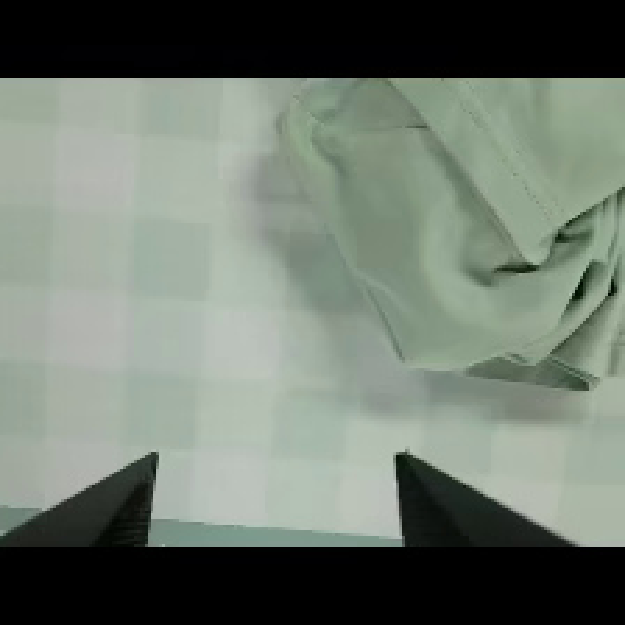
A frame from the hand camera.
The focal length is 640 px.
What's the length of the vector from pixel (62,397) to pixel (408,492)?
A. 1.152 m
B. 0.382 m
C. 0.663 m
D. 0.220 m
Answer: D
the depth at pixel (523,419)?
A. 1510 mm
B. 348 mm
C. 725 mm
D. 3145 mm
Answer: B
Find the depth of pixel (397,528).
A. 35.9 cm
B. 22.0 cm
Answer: A
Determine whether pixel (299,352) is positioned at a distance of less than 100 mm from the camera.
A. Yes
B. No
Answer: B
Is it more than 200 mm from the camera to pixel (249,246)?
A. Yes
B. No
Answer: A
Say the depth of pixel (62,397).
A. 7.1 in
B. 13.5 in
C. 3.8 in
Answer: B
